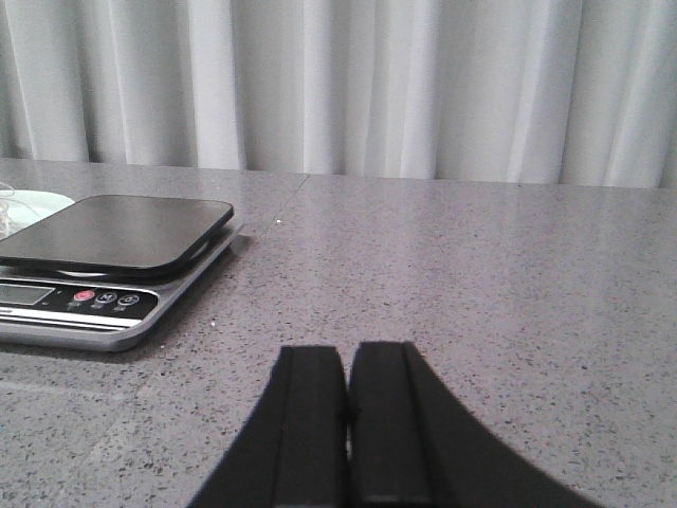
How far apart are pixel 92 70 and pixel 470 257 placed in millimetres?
603

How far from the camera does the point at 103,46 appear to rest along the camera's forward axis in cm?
72.3

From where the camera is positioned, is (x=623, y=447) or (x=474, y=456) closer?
(x=474, y=456)

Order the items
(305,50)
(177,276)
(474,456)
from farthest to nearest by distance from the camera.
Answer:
(305,50), (177,276), (474,456)

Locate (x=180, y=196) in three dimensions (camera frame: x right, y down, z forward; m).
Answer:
(-0.178, -0.052, 0.601)

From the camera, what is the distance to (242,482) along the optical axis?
0.068m

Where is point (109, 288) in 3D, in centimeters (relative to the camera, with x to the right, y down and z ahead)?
(-14.4, 3.0, 33.4)

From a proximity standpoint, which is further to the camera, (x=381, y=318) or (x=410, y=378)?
(x=381, y=318)

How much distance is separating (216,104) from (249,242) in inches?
12.54

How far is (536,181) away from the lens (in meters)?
0.695

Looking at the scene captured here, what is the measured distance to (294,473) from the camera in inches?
2.77

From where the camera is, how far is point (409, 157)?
2.323ft

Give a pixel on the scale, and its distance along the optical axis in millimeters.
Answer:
[106, 264], 339 millimeters

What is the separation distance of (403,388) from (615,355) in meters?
0.283

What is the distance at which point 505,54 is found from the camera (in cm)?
65.8

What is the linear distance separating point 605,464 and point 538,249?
0.841ft

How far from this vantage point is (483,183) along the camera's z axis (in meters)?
0.673

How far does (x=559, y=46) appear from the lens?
629mm
